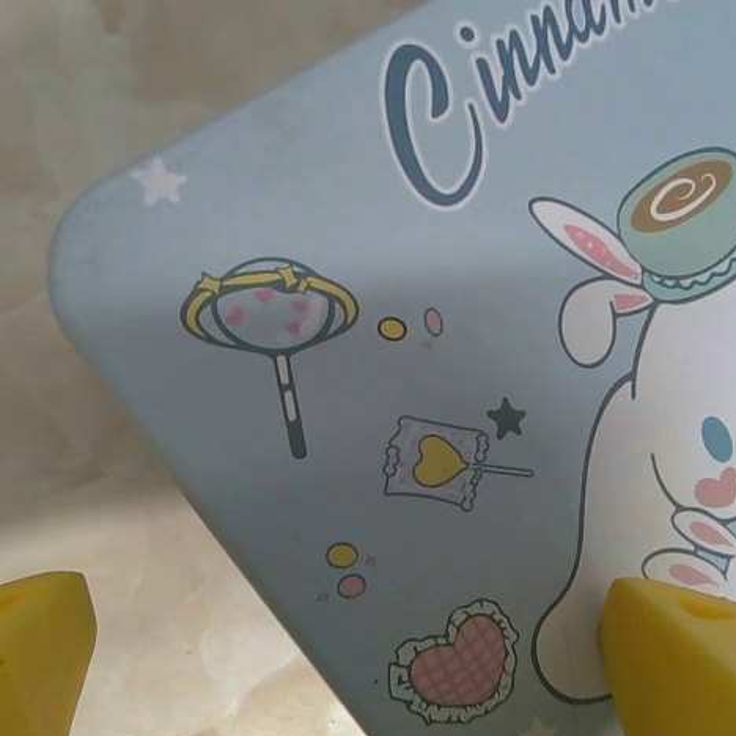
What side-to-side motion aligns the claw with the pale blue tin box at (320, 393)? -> Left: 0.4 centimetres
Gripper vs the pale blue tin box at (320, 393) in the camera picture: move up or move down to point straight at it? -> Up
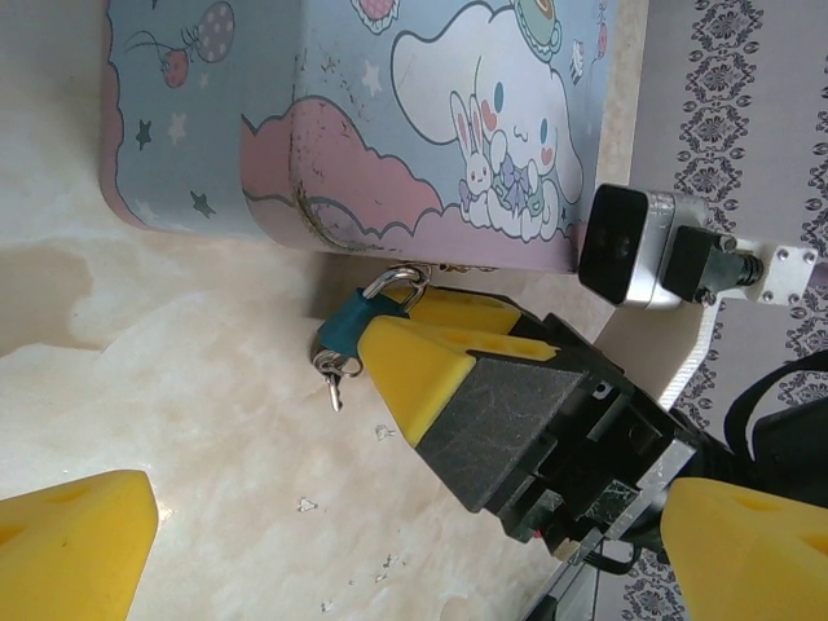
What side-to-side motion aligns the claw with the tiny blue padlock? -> Left: 2.4 centimetres
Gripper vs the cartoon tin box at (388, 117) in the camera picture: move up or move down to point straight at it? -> Up
